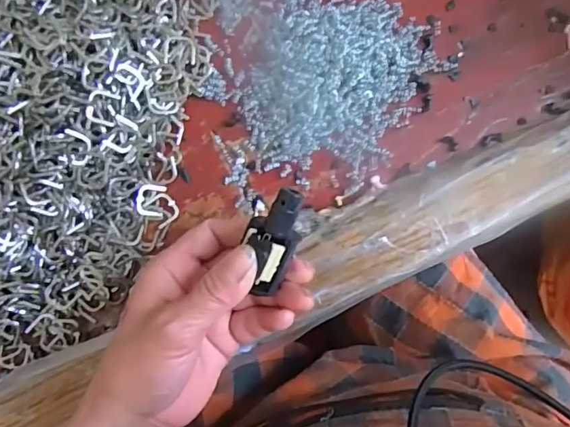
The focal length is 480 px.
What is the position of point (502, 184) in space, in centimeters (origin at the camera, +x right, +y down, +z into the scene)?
(12.0, -1.6, 26.6)

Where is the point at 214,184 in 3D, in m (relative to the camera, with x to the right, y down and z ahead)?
(-0.044, -0.018, 0.297)

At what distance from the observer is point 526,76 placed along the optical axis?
0.914ft

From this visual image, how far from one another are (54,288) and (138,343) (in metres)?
0.107

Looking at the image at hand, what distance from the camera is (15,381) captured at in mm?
291

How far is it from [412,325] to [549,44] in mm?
213

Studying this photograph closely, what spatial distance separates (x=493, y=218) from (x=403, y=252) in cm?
5.3

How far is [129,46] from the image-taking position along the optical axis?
0.927ft

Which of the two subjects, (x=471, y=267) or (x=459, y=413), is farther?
(x=471, y=267)

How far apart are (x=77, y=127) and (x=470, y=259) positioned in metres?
0.313

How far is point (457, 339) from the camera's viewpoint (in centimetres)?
35.5

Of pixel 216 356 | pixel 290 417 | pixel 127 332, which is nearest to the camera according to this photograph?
pixel 127 332

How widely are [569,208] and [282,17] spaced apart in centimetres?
59.3

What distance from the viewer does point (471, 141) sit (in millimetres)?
283

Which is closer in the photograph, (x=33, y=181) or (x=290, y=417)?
(x=33, y=181)

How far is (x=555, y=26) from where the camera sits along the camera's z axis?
0.278m

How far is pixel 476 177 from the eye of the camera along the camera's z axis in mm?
268

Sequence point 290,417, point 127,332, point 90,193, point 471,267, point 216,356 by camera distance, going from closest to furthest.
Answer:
1. point 127,332
2. point 216,356
3. point 90,193
4. point 290,417
5. point 471,267

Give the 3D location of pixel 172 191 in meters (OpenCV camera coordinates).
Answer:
(-0.070, -0.014, 0.299)

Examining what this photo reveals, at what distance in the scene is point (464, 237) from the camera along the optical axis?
267mm

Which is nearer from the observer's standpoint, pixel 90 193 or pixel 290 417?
pixel 90 193

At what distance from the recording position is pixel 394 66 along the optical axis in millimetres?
280

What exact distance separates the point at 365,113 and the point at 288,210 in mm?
92
